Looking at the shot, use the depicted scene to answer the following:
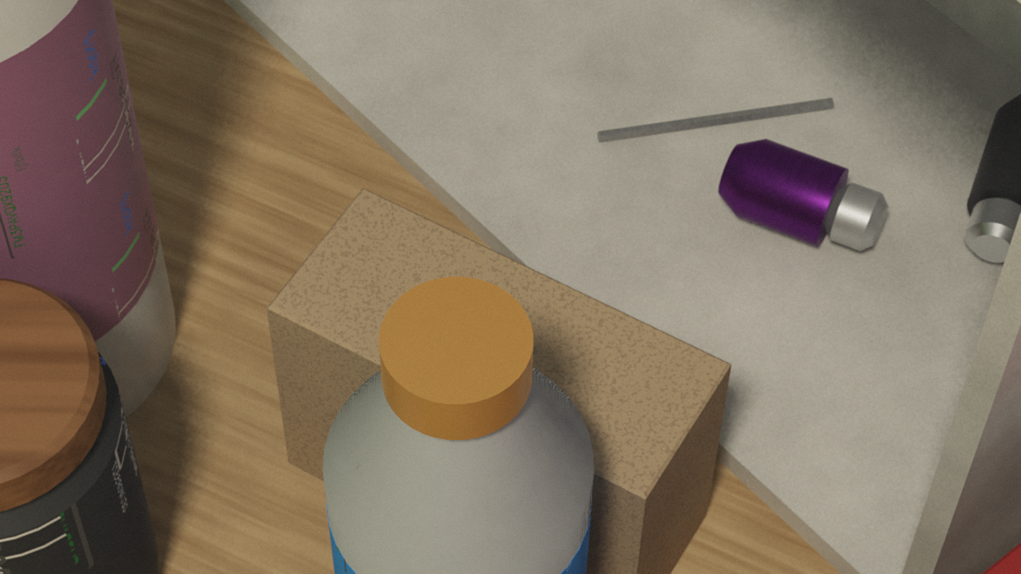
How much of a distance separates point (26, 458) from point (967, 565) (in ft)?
0.763

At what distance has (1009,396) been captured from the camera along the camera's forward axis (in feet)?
1.534

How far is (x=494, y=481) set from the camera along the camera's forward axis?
434 mm

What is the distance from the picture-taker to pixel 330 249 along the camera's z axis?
531 mm

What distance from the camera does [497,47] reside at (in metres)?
0.657

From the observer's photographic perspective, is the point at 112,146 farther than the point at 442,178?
No

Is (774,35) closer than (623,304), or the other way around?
(623,304)

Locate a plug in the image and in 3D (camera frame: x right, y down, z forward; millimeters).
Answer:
(800,195), at (80, -25, 599)

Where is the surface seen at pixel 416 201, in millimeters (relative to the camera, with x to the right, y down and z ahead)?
(-27, -25, 633)

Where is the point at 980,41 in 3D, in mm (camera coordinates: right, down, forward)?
(143, -75, 660)

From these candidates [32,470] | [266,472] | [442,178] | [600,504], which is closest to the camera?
[32,470]

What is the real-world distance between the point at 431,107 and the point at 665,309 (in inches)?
3.86

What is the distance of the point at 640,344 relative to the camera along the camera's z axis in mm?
515

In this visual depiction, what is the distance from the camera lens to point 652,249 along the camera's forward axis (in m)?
0.614

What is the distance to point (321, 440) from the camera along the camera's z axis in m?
0.559

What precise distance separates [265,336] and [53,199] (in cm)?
11.1

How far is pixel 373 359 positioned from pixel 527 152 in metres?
0.138

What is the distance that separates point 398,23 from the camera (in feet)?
2.174
